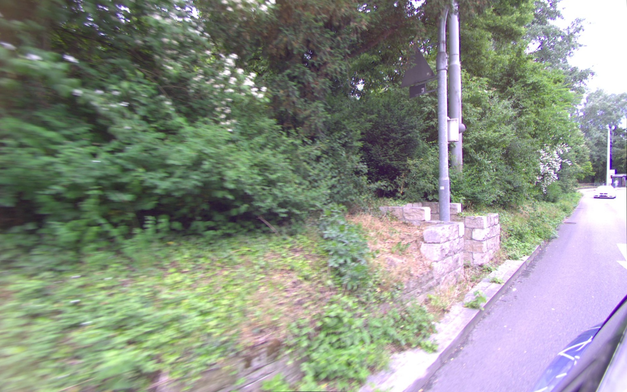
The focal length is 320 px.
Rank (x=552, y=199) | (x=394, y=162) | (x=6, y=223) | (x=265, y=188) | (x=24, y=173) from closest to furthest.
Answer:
1. (x=24, y=173)
2. (x=6, y=223)
3. (x=265, y=188)
4. (x=394, y=162)
5. (x=552, y=199)

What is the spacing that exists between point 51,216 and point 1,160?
501 millimetres

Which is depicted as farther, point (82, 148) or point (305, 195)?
point (305, 195)

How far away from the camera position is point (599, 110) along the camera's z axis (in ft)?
242

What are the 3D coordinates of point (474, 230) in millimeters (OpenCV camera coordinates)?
(3316, 742, 6493)

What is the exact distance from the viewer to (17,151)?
6.33 ft

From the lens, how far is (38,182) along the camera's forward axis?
219 cm

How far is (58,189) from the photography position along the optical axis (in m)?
2.29

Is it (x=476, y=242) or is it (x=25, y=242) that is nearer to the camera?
(x=25, y=242)

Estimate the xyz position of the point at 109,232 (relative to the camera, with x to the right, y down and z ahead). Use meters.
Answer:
(-1.52, 0.30, 2.47)

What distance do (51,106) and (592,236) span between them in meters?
13.5

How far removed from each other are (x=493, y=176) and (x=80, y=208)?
9.52m

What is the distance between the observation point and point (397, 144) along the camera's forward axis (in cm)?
747

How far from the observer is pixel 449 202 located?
21.8 ft

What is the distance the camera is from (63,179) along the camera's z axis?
2.16m

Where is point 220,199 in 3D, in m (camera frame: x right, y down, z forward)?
(-0.88, 0.07, 3.21)

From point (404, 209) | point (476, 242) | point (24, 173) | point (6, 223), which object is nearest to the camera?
point (24, 173)

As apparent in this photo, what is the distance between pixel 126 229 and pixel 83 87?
45.7 inches

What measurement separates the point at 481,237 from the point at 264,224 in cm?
483

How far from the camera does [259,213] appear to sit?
12.4 feet

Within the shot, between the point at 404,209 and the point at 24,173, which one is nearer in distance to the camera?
the point at 24,173

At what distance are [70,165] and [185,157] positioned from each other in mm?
755

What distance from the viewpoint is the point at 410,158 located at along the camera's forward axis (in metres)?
6.94
